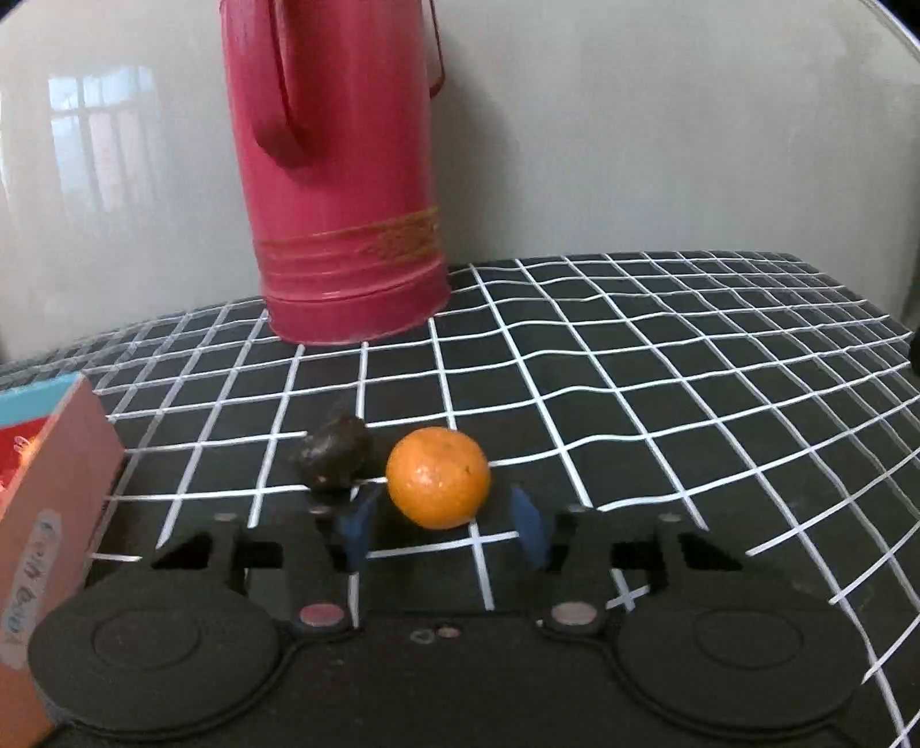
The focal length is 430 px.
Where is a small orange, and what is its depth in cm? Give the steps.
Position in the image: (439, 479)
Opposite edges: (429, 427), (448, 528)
Size in the image = √((448 − 429)² + (528 − 427)²) = 103 px
Actual size ≈ 3.7 cm
Distance = focal length × actual size ÷ size in the image = 430 × 3.7 ÷ 103 = 15.4 cm
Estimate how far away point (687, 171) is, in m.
0.38
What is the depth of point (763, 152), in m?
0.37
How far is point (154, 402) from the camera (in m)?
0.24
